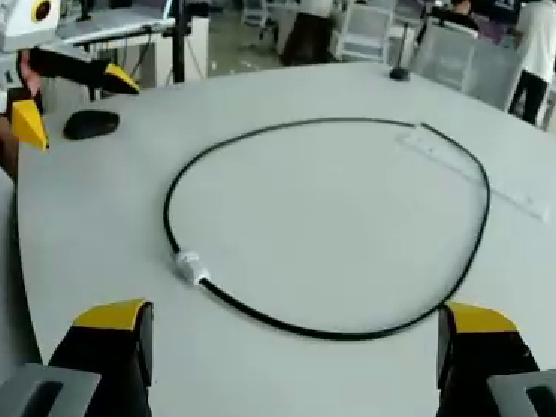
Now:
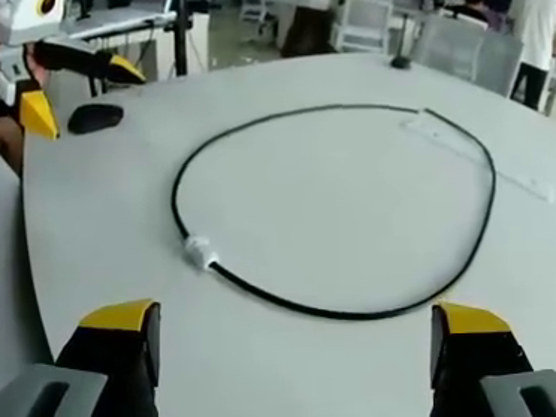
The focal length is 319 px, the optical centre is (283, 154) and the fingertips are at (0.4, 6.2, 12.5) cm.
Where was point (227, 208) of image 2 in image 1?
[220, 223]
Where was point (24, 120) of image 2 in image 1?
[15, 129]
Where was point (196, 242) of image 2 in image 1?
[187, 258]
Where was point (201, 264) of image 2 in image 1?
[192, 280]
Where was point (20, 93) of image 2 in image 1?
[11, 102]
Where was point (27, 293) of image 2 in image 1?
[20, 301]
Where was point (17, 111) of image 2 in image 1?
[9, 118]
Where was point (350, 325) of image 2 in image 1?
[341, 345]
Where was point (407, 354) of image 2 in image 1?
[398, 372]
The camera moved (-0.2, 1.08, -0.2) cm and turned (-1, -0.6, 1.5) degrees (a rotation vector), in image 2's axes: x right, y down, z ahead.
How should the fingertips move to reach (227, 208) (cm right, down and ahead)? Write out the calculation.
In image 1: (220, 223)
Lens distortion: too large to triangulate
Depth by eye: about 32.0 cm
Right of the camera = (x - centre x) * depth / focal length = (227 - 283) * 32.0 / 319 = -5.6 cm
Down from the camera = (y - centre y) * depth / focal length = (208 - 154) * 32.0 / 319 = 5.4 cm
Offset = (right, down, depth) - fingertips = (-5.6, 5.4, 32.0) - (0.4, 6.2, 12.5) = (-6.0, -0.8, 19.5) cm
Is that point where the fingertips would close? no
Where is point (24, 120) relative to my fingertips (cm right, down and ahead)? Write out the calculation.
In image 1: (15, 129)
Lens distortion: too large to triangulate
Depth by eye: about 19.0 cm
Right of the camera: about -20.6 cm
Down from the camera: about -2.8 cm
Offset = (right, down, depth) - fingertips = (-20.6, -2.8, 19.0) - (0.4, 6.2, 12.5) = (-21.0, -9.0, 6.5) cm
Is that point where the fingertips would close? no
